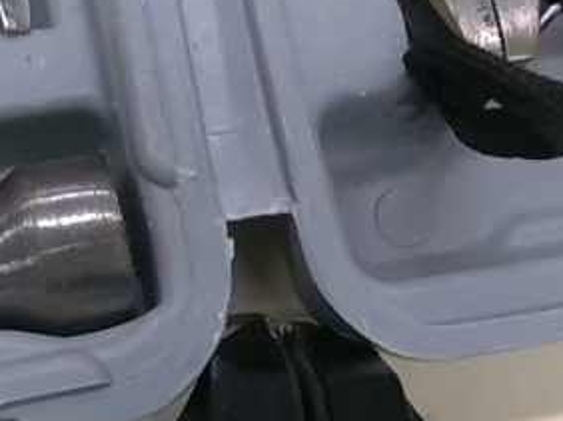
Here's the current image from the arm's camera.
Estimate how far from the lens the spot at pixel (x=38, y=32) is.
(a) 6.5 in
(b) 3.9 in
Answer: b
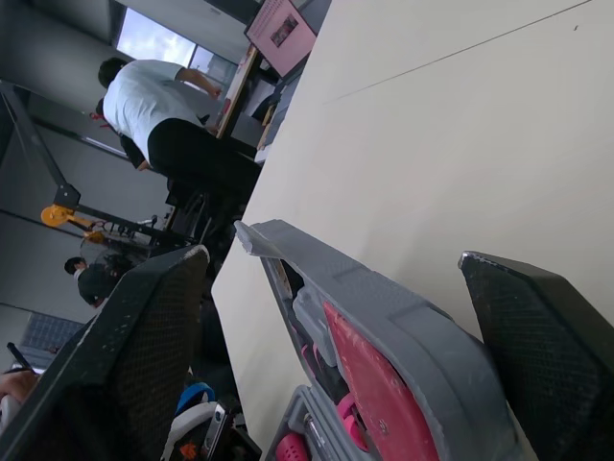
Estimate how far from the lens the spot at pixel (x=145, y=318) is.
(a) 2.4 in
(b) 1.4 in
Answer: a
